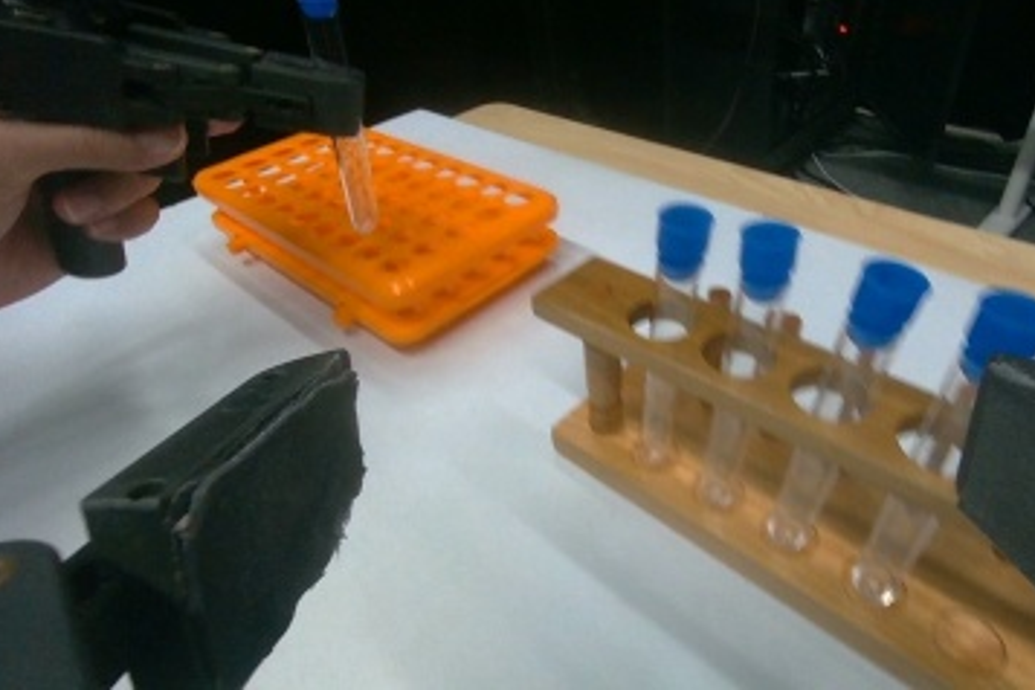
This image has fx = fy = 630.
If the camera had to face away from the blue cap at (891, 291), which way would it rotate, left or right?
left
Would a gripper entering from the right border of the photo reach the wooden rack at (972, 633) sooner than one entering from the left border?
yes
